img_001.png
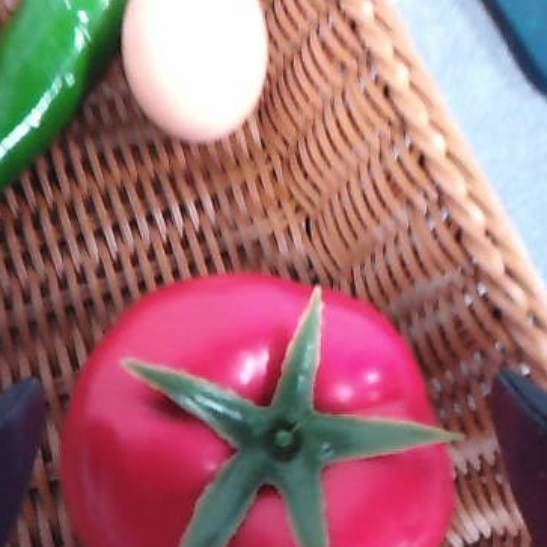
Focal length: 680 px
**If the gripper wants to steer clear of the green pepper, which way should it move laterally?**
right

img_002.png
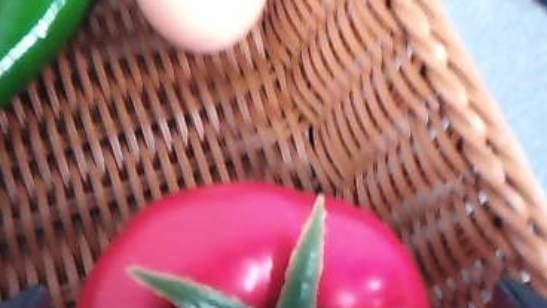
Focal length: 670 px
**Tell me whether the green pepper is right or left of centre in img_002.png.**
left

